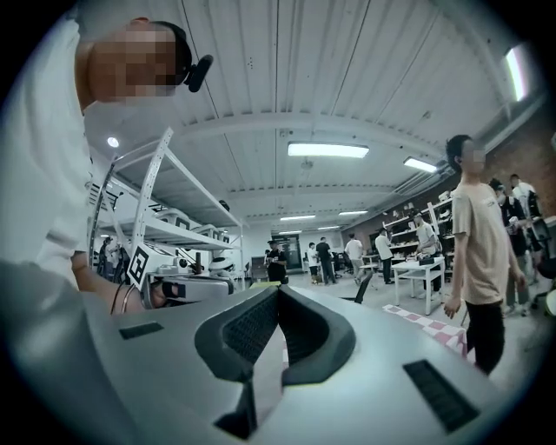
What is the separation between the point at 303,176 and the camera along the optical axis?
2.86m

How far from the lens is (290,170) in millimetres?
2600

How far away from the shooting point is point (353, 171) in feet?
8.82

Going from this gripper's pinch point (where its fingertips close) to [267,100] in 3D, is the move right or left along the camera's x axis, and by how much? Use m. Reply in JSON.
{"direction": "left", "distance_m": 0.131}

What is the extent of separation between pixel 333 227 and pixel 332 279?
192.5 centimetres

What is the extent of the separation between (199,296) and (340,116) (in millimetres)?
2186

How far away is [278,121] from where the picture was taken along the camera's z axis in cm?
131.6

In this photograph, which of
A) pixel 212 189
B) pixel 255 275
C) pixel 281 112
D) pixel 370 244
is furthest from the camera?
pixel 255 275

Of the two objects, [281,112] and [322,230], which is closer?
[281,112]

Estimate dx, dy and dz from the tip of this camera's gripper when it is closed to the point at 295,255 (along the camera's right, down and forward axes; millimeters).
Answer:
(685, 1346, 5104)

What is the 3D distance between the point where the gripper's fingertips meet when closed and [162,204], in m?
1.66

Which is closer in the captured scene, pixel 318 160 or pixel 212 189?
pixel 318 160

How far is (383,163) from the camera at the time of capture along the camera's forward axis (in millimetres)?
2358

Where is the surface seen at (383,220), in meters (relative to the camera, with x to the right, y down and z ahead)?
(3.985, -0.045, 4.252)

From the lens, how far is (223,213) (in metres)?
1.65

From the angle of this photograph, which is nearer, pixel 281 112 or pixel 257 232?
pixel 281 112

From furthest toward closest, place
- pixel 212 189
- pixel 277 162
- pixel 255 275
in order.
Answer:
pixel 255 275
pixel 212 189
pixel 277 162

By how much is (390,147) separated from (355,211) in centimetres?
273.1

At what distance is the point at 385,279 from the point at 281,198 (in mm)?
3955

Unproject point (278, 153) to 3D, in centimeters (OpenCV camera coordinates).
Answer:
(-1.1, -116.3, 209.7)

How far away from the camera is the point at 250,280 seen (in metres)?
5.30

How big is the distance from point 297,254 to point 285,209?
1.92 meters

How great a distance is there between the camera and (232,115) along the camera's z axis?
1.33 m

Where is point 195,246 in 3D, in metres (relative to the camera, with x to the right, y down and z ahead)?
(-1.020, 0.305, 1.443)

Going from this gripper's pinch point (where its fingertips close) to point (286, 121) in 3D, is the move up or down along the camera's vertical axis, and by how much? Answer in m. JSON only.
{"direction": "up", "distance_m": 1.227}

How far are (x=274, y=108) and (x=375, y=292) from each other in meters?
4.23

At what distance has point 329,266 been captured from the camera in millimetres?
4355
